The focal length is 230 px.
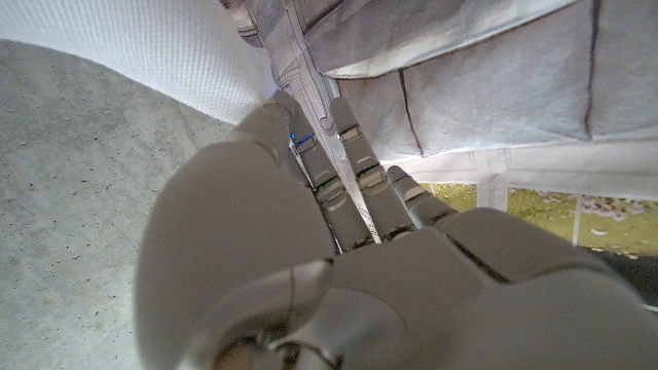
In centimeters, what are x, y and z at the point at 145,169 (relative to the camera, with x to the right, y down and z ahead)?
(-47.7, -5.3, 61.2)

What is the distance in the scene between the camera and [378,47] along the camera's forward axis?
1.171 ft

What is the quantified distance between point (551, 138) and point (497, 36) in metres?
0.140

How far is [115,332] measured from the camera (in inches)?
23.85

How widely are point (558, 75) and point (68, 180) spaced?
0.879 metres

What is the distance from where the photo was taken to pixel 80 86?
51.6 centimetres

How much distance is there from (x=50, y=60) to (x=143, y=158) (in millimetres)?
235

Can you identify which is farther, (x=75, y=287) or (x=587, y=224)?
(x=75, y=287)

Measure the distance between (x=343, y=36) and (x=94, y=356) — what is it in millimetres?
902

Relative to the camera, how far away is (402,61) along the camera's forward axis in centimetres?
33.3

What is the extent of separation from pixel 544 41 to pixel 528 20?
0.089 ft

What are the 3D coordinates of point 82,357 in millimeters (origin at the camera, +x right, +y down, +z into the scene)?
(-596, 379, 567)

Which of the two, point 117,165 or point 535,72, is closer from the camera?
point 535,72

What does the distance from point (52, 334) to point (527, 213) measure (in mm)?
977

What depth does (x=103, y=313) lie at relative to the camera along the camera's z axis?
1.916ft

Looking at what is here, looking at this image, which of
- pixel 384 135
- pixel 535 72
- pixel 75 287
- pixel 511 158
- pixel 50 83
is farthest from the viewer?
pixel 75 287

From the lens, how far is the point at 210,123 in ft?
2.339

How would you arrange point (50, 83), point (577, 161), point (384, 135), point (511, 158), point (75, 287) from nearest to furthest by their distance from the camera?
point (577, 161)
point (511, 158)
point (384, 135)
point (50, 83)
point (75, 287)

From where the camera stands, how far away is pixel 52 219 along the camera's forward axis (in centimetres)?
50.8

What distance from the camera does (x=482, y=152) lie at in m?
0.351

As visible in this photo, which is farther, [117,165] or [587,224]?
[117,165]

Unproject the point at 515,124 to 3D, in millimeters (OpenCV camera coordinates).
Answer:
(251, -79, 300)

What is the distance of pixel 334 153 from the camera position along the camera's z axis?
0.586 m
